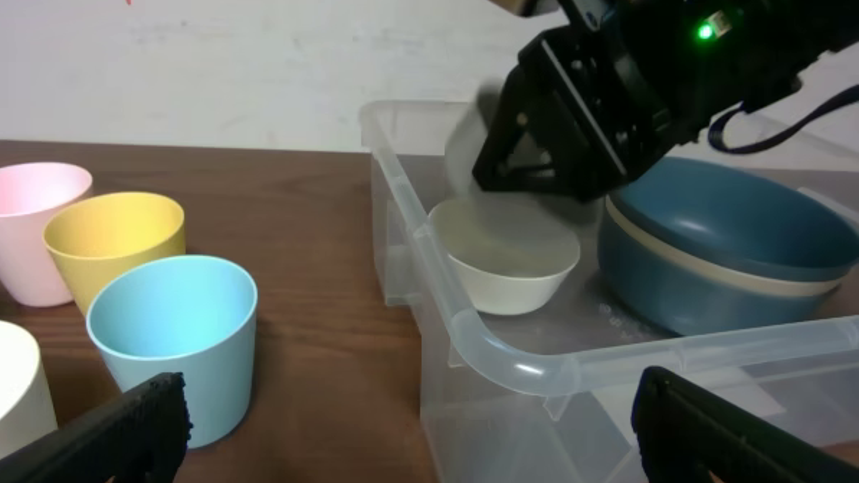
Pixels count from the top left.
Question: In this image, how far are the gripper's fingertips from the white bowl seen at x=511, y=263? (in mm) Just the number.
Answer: 285

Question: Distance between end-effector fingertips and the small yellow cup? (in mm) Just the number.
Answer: 293

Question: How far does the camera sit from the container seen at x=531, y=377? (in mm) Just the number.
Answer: 150

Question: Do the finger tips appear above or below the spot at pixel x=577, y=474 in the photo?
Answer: above

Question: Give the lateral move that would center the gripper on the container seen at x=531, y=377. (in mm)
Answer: right 43

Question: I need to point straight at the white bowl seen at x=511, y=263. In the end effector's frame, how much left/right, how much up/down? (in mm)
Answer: right 86, down 113

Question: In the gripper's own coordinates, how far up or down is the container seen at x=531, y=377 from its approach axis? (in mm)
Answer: down 37

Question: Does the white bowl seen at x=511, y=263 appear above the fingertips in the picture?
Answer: yes

